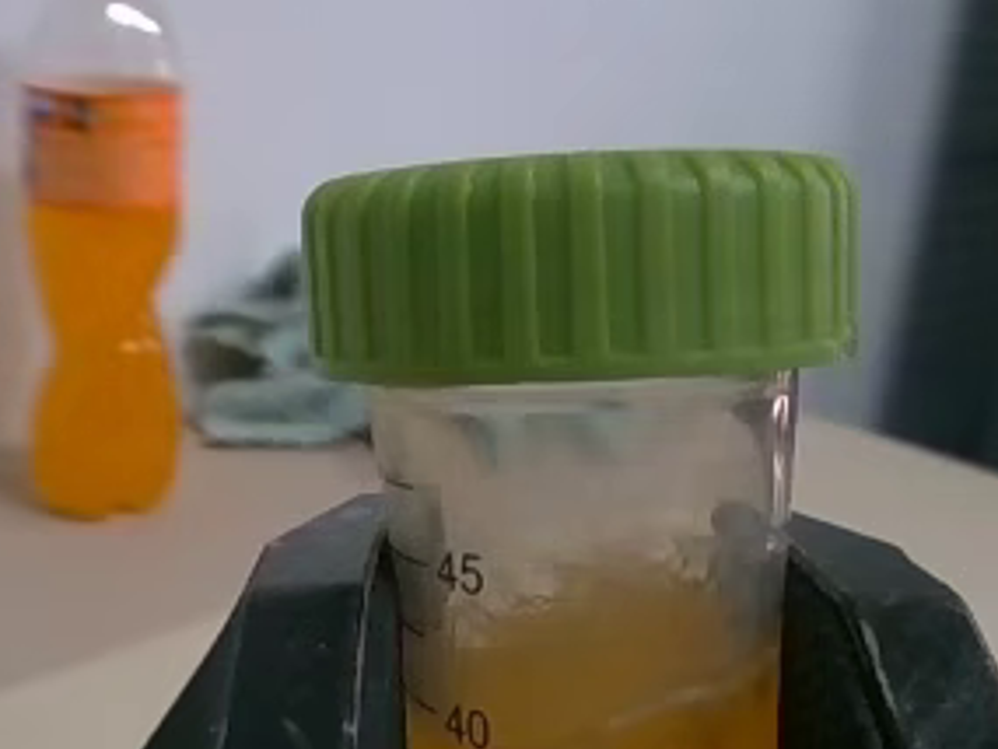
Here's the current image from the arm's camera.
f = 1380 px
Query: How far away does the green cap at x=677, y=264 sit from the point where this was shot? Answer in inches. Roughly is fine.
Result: 3 inches
